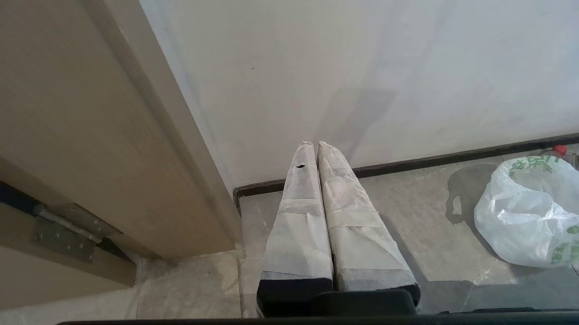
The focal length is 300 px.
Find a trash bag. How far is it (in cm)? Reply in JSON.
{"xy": [527, 206], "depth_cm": 61.9}
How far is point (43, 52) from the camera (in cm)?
24.5
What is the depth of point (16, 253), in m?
0.447
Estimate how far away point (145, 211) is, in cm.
50.2
